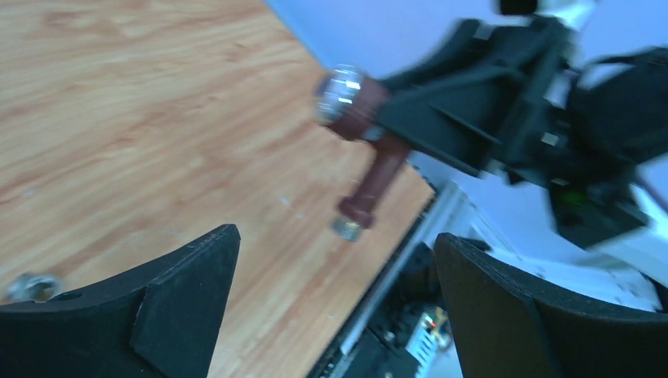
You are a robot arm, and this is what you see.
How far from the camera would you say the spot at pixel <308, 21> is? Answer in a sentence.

Looking through the camera, the spot at pixel <308, 21> is about 76.9cm away.

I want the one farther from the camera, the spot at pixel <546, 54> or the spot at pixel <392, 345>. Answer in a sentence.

In terms of distance to the camera, between the spot at pixel <546, 54> and the spot at pixel <392, 345> the larger belongs to the spot at pixel <392, 345>.

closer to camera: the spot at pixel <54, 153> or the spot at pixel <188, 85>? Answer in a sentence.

Comparing how far the spot at pixel <54, 153> and the spot at pixel <188, 85> are from the camera, the nearer is the spot at pixel <54, 153>.

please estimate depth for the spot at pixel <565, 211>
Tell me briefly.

The spot at pixel <565, 211> sits 29.0cm from the camera.

